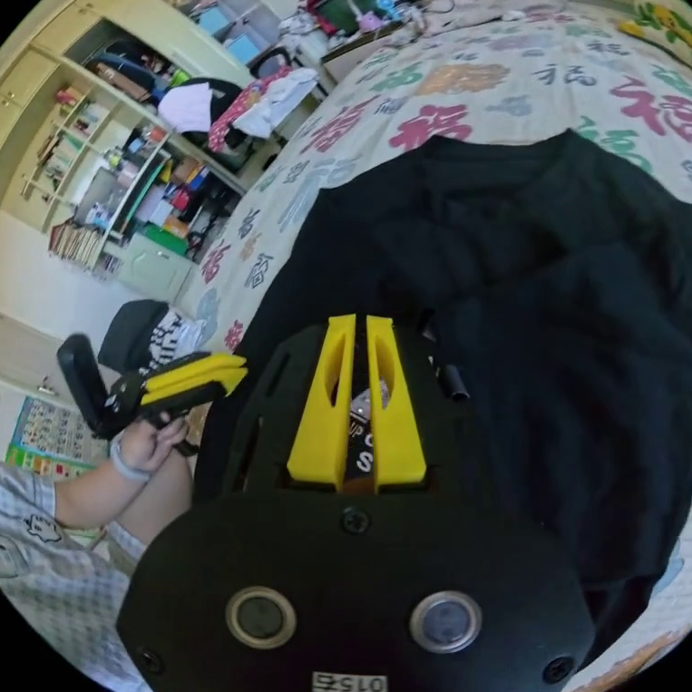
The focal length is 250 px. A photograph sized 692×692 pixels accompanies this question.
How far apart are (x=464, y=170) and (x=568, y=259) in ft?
0.504

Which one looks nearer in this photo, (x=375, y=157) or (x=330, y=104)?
(x=375, y=157)

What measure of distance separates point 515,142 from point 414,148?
12.9 centimetres

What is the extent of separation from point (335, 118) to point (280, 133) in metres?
0.949

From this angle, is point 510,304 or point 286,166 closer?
point 510,304

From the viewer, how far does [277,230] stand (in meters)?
0.416

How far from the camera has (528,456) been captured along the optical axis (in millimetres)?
132

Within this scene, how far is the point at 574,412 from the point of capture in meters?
0.119

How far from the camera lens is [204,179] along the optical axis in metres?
1.557

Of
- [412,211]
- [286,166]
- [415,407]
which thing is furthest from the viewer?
[286,166]

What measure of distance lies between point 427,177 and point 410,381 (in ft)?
0.880

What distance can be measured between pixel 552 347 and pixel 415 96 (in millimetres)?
504

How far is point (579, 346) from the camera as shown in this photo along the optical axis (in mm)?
128

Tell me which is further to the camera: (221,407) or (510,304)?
(221,407)

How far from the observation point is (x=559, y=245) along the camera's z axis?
5.64 inches

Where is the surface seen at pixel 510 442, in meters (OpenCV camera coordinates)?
(0.108, 0.066, 0.142)

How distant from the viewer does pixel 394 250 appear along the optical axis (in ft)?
0.824

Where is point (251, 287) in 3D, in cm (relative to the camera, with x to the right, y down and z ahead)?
(-16.1, -9.6, 40.9)

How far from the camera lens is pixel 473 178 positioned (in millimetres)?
206

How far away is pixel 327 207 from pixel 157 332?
413mm

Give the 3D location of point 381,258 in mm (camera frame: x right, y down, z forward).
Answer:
(37, -93, 258)

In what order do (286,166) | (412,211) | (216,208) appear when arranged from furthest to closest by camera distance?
(216,208) > (286,166) > (412,211)

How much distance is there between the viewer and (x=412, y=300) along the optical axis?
0.222m
